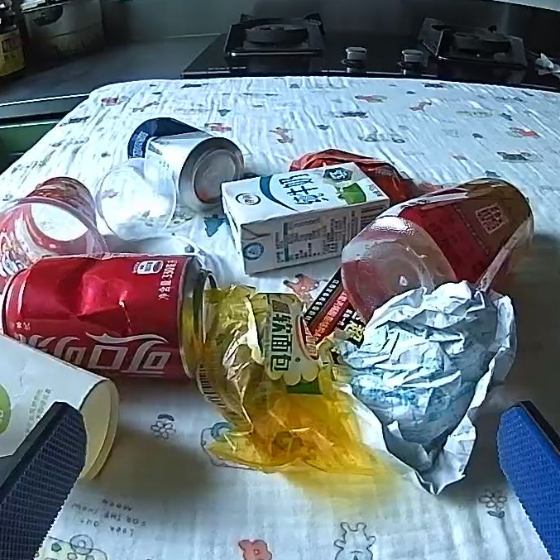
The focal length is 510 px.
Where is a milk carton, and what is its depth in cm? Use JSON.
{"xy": [302, 206], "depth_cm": 34.0}
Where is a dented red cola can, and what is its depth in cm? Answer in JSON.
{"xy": [103, 313], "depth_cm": 23.8}
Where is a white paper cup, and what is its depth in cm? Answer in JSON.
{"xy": [8, 392], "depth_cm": 19.0}
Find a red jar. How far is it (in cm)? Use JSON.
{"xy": [447, 235], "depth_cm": 23.7}
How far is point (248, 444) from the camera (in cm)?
19.8
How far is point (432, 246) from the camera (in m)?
0.23
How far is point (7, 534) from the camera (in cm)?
7.0
